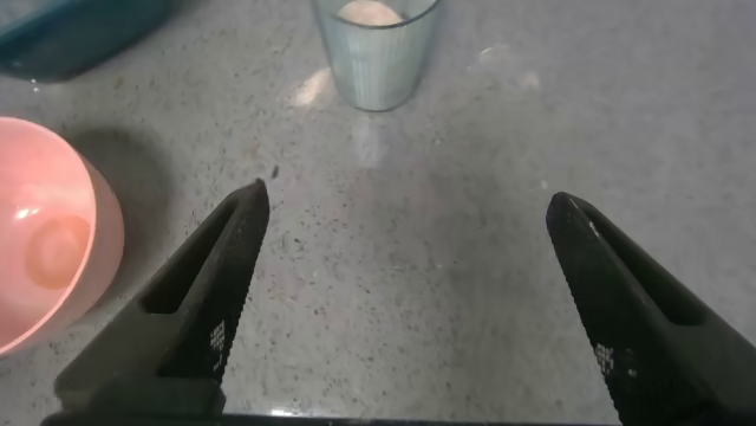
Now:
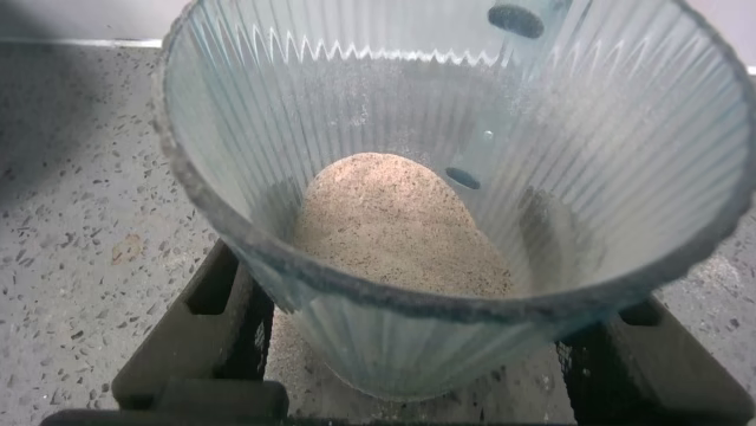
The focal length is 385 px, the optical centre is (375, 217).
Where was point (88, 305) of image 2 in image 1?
[236, 65]
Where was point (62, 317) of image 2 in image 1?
[226, 69]
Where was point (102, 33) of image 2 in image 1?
out of view
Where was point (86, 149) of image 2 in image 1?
out of view
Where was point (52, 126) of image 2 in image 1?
out of view
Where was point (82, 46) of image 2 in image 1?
out of view
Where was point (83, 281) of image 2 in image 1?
[232, 55]
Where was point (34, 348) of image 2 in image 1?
[218, 80]
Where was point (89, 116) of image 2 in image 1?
out of view
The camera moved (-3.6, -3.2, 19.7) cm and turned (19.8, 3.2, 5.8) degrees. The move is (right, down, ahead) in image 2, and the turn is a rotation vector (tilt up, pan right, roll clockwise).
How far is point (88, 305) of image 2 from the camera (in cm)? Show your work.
In image 1: (236, 65)
Lens distortion: small
Without the rotation = (236, 65) rotated by (-19.8, -3.2, -5.8) degrees = (213, 218)
Parallax in x = 213 - 88 = 125 px
Pixels from centre = 213 - 375 = -162 px
Depth = (focal length * move right - pixels from centre * move ahead) / parallax = (385 * (-3.6) - (-162) * 19.7) / 125 = (-1386 - (-3191.4)) / 125 = 1805.4 / 125 = 14.4 cm
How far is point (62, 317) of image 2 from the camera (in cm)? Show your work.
In image 1: (226, 69)
Lens distortion: small
Without the rotation = (226, 69) rotated by (-19.8, -3.2, -5.8) degrees = (203, 223)
Parallax in x = 203 - 62 = 141 px
Pixels from centre = 203 - 375 = -172 px
Depth = (focal length * move right - pixels from centre * move ahead) / parallax = (385 * (-3.6) - (-172) * 19.7) / 141 = (-1386 - (-3388.4)) / 141 = 2002.4 / 141 = 14.2 cm
